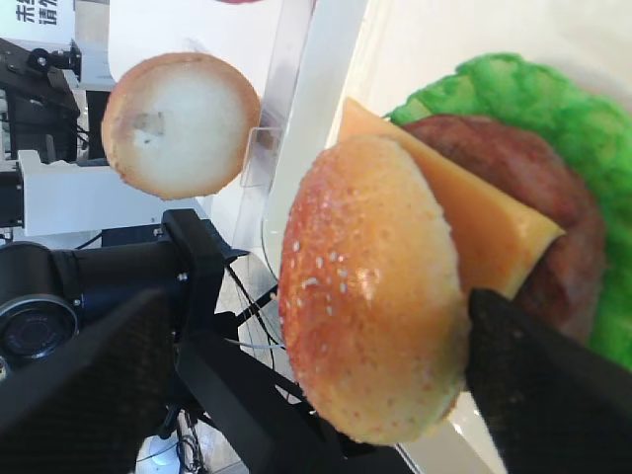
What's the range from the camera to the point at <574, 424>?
Approx. 0.076m
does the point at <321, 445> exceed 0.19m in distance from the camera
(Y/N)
Y
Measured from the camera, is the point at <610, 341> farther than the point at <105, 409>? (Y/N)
Y
